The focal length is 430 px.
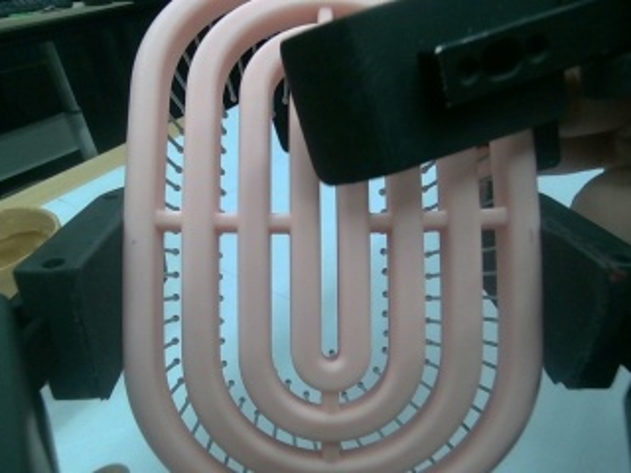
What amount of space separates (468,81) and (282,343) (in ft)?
0.68

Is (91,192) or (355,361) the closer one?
(355,361)

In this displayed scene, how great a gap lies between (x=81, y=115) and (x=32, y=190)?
132.6cm

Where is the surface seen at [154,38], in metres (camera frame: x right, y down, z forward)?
(-0.030, -0.037, 0.078)

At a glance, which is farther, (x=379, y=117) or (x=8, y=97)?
(x=8, y=97)

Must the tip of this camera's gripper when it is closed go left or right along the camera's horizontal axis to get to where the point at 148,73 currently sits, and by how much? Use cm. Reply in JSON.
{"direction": "left", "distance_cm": 3.0}

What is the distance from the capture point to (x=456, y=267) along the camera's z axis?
2.83 inches

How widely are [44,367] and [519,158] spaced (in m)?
0.08

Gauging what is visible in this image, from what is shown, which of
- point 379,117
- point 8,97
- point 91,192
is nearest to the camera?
point 379,117

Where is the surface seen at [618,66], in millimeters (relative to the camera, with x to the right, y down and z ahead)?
(46, -26, 67)

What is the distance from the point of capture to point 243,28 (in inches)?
3.15

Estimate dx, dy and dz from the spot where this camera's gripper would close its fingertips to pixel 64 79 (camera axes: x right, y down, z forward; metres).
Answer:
(-0.916, -0.566, 1.404)

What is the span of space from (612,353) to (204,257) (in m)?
0.07

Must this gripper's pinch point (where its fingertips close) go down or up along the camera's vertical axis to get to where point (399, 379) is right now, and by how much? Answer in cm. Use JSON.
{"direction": "down", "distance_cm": 2.8}

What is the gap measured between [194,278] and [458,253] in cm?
4.4

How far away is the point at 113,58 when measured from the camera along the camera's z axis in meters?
1.67

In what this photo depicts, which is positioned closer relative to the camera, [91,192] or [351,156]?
[351,156]

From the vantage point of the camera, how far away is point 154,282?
74mm

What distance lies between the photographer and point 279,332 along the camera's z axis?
256 millimetres

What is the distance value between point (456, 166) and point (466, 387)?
0.120ft

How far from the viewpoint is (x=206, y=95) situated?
7.6 centimetres

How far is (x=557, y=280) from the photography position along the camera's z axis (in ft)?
0.25

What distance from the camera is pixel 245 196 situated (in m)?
0.07

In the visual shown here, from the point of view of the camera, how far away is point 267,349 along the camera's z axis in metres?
0.07

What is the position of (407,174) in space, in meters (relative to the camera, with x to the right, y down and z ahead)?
(0.015, -0.011, 0.073)

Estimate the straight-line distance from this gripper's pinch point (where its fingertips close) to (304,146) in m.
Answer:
0.03

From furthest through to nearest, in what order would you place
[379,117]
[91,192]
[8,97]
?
[8,97], [91,192], [379,117]
